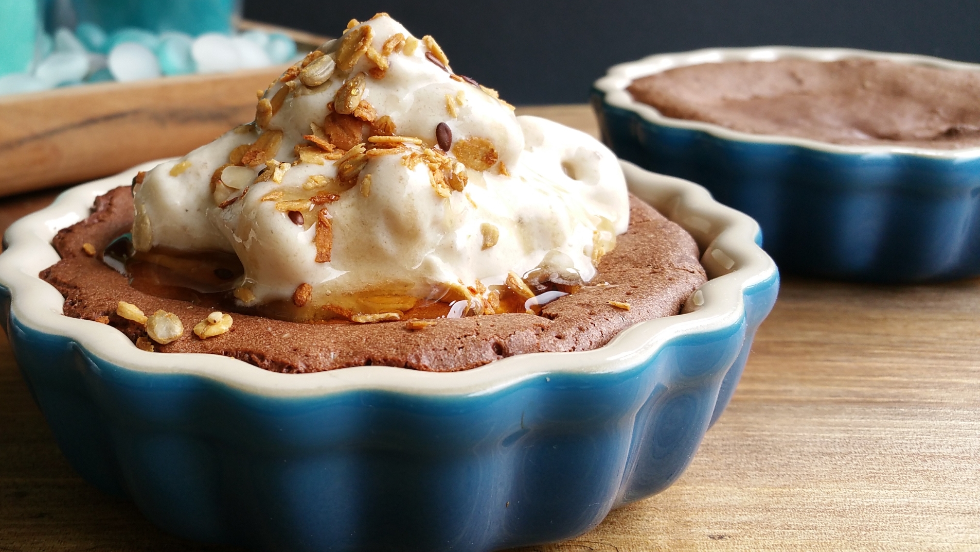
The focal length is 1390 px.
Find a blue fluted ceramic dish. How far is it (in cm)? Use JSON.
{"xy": [390, 414], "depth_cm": 19.4}
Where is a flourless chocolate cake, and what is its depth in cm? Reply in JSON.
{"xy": [407, 342], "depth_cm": 20.9}
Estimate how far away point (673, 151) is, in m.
0.33
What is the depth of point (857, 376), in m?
0.28
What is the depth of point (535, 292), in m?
0.24
